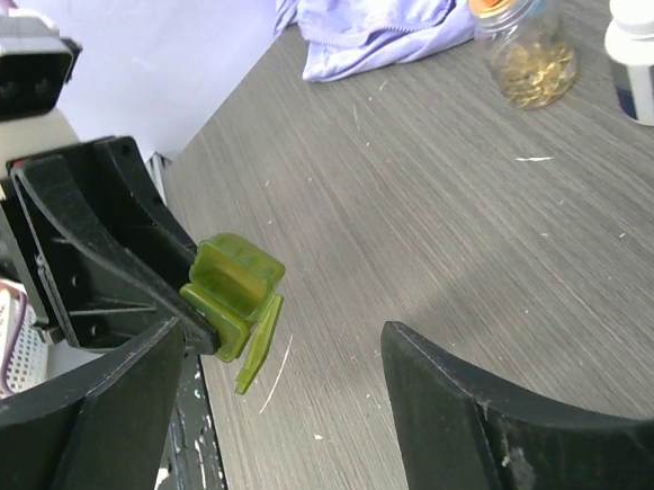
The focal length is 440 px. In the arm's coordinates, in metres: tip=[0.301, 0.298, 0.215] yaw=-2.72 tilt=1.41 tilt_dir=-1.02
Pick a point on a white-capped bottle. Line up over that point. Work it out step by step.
White-capped bottle: at (629, 33)
Going straight down, the gripper lands at: (477, 414)
Offset right in the picture ≈ 0.139 m
Offset up in the picture ≈ 0.161 m
Picture right, in the arm's axes = (cos(yaw), sin(yaw)) = (cos(-2.72), sin(-2.72)) = (-0.912, -0.409)
Picture up, in the arm's axes = (-sin(yaw), cos(yaw)) = (0.409, -0.912)
Move = offset right * picture right + offset up * picture up = 0.139 * (-0.912, -0.409) + 0.161 * (0.409, -0.912) = (-0.061, -0.204) m
Target = tip + move = (0.301, 0.298) + (-0.061, -0.204) = (0.240, 0.094) m
Length of the move = sqrt((-0.061)^2 + (-0.204)^2) = 0.213 m
Lined up before the move (within 0.02 m)? 0.213 >= 0.02, so no
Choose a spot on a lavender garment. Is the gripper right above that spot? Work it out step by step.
Lavender garment: at (355, 36)
Going straight down, the gripper lands at: (477, 414)
Offset right in the picture ≈ -0.039 m
Offset up in the picture ≈ 0.394 m
Picture right, in the arm's axes = (cos(yaw), sin(yaw)) = (cos(-2.72), sin(-2.72)) = (-0.912, -0.409)
Picture up, in the arm's axes = (-sin(yaw), cos(yaw)) = (0.409, -0.912)
Move = offset right * picture right + offset up * picture up = -0.039 * (-0.912, -0.409) + 0.394 * (0.409, -0.912) = (0.197, -0.343) m
Target = tip + move = (0.301, 0.298) + (0.197, -0.343) = (0.498, -0.045) m
Length of the move = sqrt(0.197^2 + (-0.343)^2) = 0.396 m
Lined up (within 0.02 m)? 0.396 >= 0.02, so no
